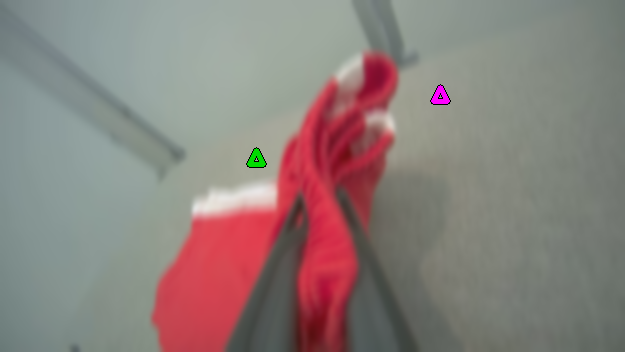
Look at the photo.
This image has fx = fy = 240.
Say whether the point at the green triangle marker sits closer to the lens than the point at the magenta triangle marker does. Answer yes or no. No
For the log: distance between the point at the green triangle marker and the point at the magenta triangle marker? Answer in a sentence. The point at the magenta triangle marker lies at a distance from the point at the green triangle marker of about 10in.
